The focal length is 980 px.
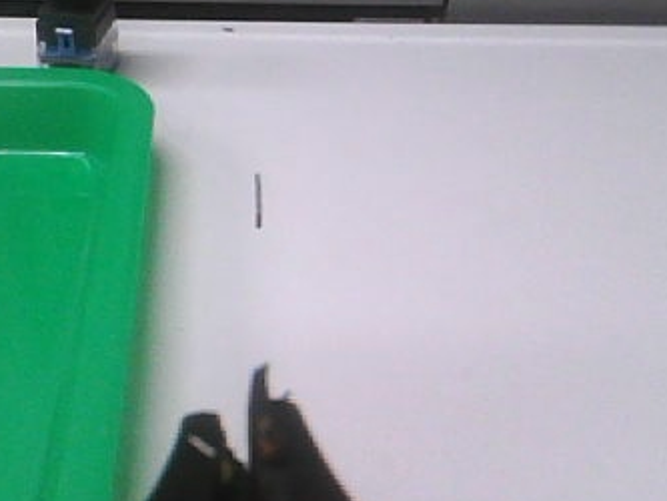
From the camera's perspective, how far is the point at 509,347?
0.34 meters

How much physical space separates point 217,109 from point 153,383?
17.7 cm

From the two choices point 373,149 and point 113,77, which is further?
point 373,149

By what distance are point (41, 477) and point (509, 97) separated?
0.29 meters

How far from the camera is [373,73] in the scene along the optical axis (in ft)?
1.60

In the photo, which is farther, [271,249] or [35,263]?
[271,249]

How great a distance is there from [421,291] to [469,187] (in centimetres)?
7.3

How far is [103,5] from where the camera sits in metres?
0.44

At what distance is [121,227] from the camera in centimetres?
33.1

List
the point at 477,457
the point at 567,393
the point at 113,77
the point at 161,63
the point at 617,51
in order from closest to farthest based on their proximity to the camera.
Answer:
the point at 477,457 → the point at 567,393 → the point at 113,77 → the point at 161,63 → the point at 617,51

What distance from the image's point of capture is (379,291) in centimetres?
35.6

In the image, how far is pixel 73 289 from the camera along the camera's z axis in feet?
1.11

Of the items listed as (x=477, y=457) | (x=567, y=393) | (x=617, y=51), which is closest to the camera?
(x=477, y=457)

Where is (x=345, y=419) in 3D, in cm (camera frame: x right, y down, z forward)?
(0.3, 5.2, 30.6)

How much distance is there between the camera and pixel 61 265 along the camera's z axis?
0.35m

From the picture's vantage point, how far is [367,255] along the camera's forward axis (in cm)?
37.2

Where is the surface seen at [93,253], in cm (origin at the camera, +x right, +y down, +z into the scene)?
(-8.0, 0.1, 32.1)

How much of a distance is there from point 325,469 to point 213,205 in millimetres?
299

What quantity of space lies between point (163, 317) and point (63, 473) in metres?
0.10

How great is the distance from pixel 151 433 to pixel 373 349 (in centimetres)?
8.1

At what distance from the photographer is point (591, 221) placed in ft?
1.31

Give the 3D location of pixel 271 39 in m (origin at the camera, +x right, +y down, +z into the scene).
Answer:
(-0.032, -0.110, 0.511)

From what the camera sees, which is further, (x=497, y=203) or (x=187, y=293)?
(x=497, y=203)
